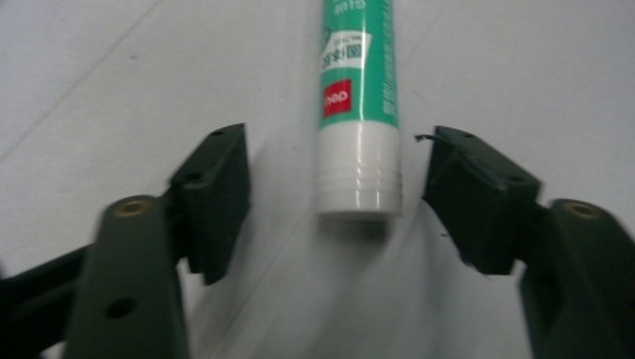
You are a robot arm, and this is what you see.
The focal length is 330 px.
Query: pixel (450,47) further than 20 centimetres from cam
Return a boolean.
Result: false
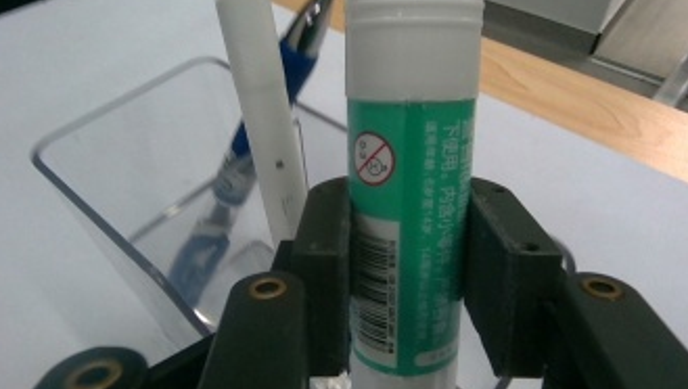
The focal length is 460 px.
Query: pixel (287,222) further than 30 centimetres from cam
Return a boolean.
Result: false
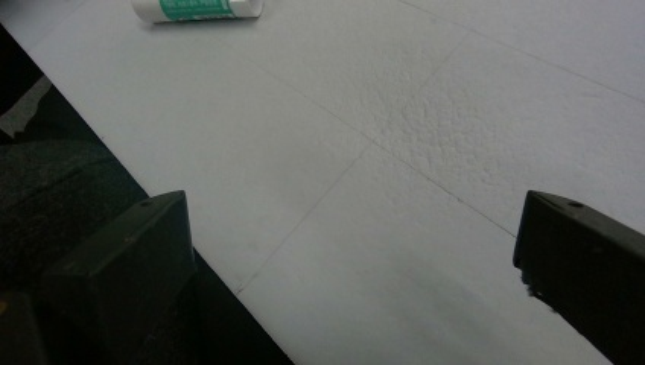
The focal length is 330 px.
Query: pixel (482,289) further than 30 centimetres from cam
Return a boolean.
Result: false
